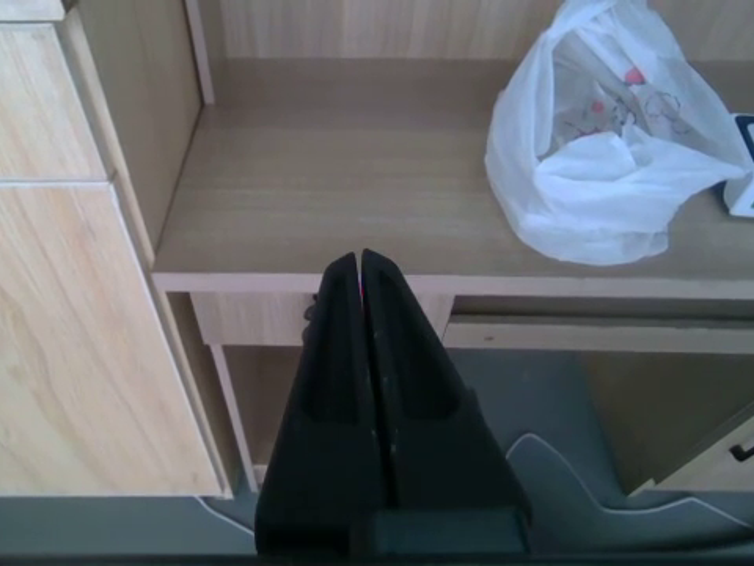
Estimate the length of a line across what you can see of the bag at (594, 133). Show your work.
Physical size ≈ 22.4 cm
Opposite edges: (526, 54), (669, 220)
Size in pixels = √((669 − 526)² + (220 − 54)²) = 219 px
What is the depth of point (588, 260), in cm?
49.5
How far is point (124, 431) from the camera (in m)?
0.735
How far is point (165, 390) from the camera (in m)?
0.651
